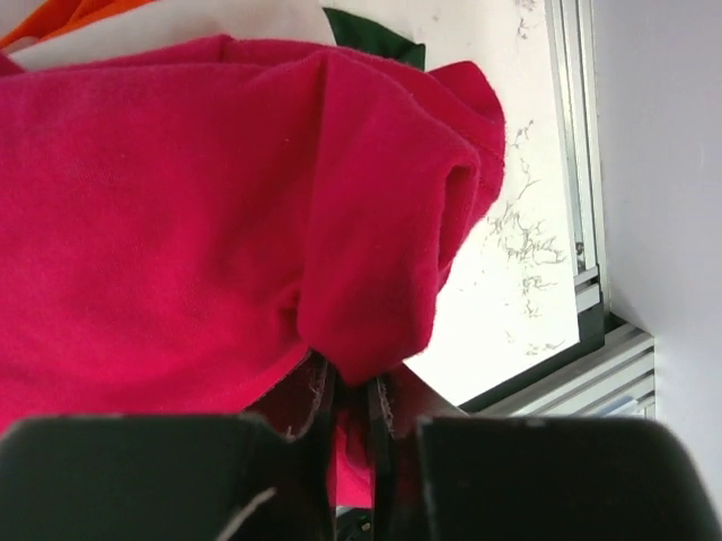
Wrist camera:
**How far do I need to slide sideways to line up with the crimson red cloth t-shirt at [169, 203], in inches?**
left 2.4

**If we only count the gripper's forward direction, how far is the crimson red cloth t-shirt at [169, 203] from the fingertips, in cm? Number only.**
3.3

